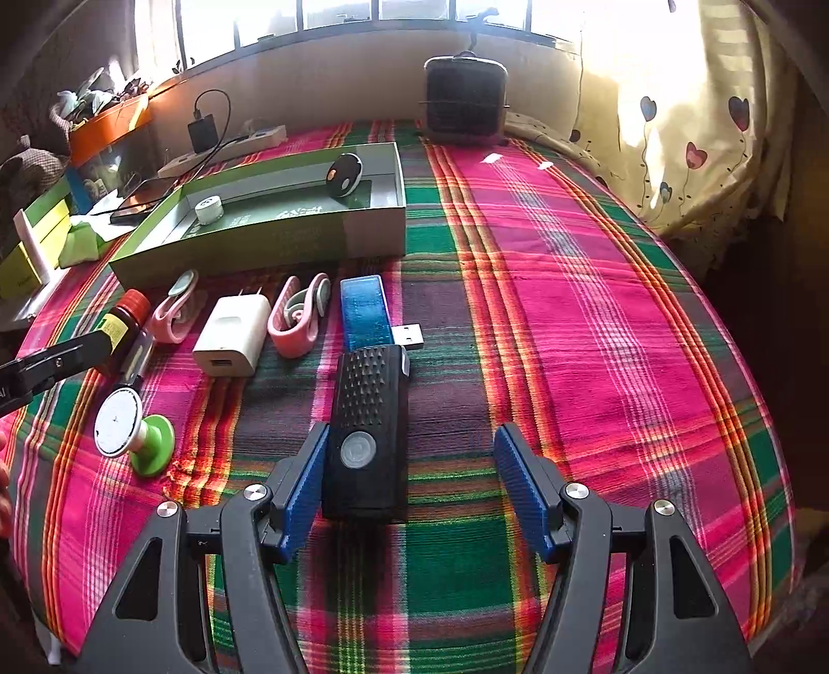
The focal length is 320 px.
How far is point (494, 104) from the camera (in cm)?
31.7
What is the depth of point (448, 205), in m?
0.25
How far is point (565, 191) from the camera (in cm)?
28.6
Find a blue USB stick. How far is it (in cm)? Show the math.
Location: (365, 311)
Endpoints: (341, 317), (386, 308)
Span in the image = √((386 − 341)² + (317 − 308)²) = 46 px
True span ≈ 2.2 cm
Distance from the camera = focal length × true span / span in the image = 320 × 2.2 / 46 = 15.3 cm
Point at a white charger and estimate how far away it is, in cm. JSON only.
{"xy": [233, 334], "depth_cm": 13.4}
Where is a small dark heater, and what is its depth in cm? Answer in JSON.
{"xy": [466, 98], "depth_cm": 31.8}
